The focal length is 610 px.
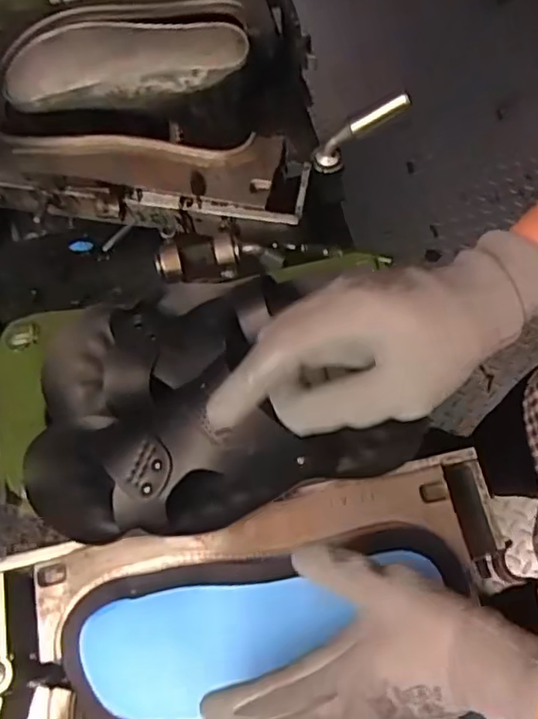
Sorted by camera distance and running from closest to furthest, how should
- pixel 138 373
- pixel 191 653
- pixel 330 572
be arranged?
1. pixel 330 572
2. pixel 191 653
3. pixel 138 373

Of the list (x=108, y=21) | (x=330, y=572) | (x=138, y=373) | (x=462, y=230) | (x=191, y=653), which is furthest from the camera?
(x=462, y=230)

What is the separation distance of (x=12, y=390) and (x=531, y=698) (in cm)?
45.1

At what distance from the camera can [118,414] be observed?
51.0 cm

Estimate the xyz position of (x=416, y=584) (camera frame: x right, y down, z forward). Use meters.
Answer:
(0.086, 0.131, 0.343)

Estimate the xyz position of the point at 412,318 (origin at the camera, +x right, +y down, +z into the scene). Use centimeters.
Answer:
(7.2, -2.1, 30.4)

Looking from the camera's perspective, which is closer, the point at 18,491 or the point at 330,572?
the point at 330,572

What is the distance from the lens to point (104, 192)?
62.4 cm

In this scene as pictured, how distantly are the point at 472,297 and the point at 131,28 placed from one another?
1.948 ft

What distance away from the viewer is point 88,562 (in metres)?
0.475

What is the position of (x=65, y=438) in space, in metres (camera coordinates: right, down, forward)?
(-0.157, 0.063, 0.483)

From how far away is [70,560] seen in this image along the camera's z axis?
482mm

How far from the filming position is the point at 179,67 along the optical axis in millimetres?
706

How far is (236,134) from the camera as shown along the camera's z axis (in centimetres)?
87.3

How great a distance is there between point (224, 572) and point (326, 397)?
0.200 meters

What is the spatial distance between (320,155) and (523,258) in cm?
37.4

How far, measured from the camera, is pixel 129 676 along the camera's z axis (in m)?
0.413

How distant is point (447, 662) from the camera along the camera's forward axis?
0.318 metres

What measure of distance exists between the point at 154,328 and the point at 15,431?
0.142m

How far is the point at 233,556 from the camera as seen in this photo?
454 millimetres

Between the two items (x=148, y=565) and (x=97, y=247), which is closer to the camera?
(x=148, y=565)

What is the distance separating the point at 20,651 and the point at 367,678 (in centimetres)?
28.6
